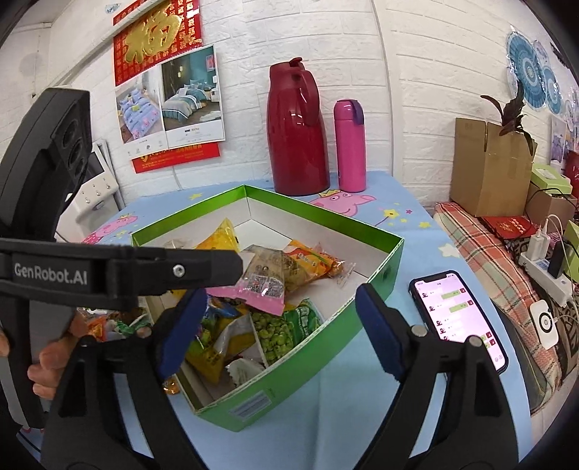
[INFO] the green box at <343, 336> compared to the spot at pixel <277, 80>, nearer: The green box at <343, 336>.
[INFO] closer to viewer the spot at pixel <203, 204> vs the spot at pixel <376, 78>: The spot at pixel <203, 204>.
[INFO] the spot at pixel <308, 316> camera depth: 6.6 inches.
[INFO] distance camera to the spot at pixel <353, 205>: 15.5 inches.
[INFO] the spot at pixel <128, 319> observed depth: 7.5 inches.
